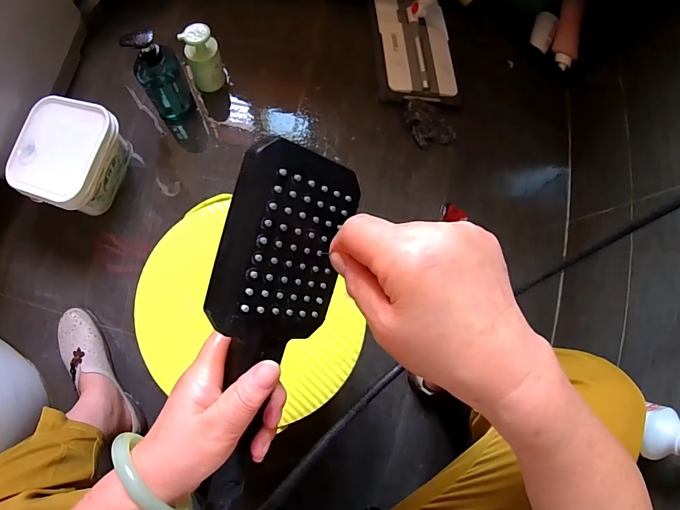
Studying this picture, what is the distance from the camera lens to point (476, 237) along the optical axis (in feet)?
0.695

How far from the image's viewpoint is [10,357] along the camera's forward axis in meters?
0.547

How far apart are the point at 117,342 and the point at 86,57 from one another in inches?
23.94

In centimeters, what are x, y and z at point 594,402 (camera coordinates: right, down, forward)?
(21.0, 11.4, 28.0)

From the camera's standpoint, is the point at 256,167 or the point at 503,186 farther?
the point at 503,186

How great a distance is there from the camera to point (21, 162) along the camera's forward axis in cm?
52.7

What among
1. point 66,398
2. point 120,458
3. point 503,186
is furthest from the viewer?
point 503,186

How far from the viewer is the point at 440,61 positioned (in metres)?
0.777

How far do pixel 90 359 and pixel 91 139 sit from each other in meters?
0.355

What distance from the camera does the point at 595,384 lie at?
295 mm

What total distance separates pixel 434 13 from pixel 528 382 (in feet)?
2.768

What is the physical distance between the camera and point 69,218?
0.654 meters

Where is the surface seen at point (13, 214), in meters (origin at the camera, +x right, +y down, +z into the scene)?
(-0.622, -0.089, 0.630)

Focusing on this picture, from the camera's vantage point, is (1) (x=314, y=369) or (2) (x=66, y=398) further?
(2) (x=66, y=398)

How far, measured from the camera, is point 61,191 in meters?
0.532

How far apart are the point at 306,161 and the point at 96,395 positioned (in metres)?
0.510

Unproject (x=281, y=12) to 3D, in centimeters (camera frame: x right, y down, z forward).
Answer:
(-10.5, -50.5, 76.4)

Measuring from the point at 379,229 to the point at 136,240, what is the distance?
0.602m

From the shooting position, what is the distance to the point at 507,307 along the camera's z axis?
0.208 meters

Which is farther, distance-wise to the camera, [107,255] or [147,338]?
[107,255]

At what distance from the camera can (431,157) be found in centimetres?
77.2

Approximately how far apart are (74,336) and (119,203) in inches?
9.87

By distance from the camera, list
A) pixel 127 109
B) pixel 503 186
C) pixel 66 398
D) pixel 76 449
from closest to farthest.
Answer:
pixel 76 449
pixel 66 398
pixel 127 109
pixel 503 186
